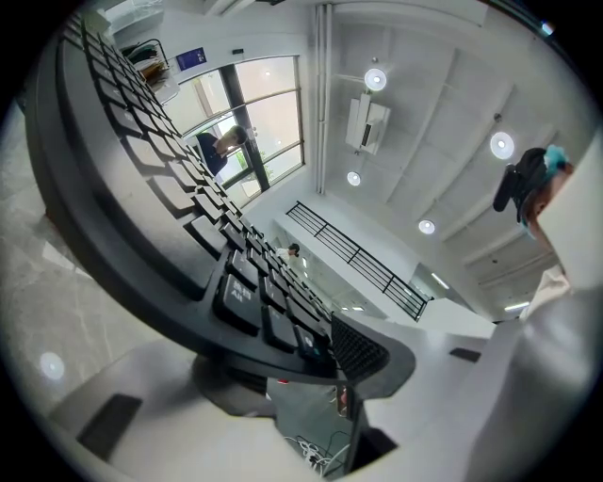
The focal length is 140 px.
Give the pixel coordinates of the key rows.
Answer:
(187,217)

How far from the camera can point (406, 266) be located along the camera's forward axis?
3.236 m

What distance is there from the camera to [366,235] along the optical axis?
3757 mm

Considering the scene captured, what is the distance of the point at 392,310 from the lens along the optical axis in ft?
10.023

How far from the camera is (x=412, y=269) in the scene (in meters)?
3.173

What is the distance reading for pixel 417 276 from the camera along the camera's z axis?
3192 millimetres

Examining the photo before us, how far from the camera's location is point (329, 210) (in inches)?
165.71

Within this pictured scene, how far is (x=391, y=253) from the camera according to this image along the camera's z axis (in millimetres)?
3458
